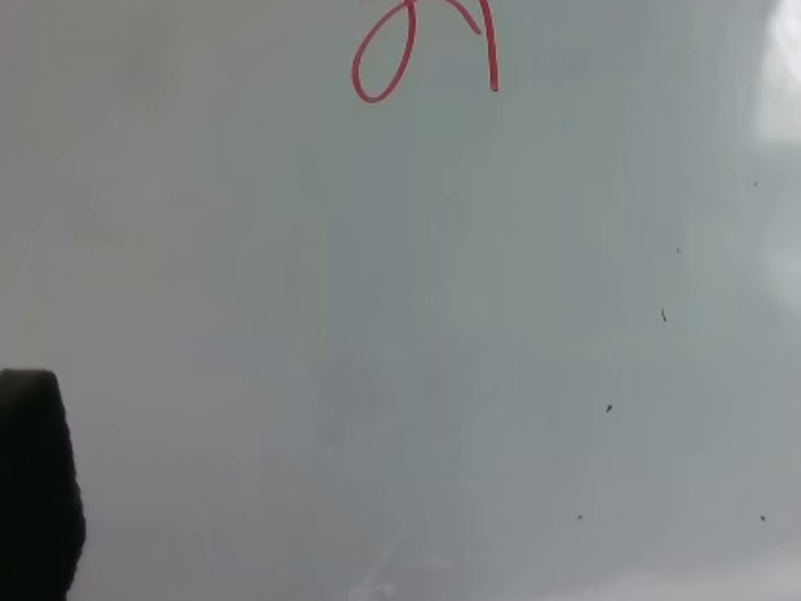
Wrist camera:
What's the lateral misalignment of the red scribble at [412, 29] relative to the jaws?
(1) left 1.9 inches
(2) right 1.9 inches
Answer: 1
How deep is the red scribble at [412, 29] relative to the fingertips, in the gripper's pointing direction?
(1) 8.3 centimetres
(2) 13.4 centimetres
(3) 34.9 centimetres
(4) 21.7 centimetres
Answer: 3
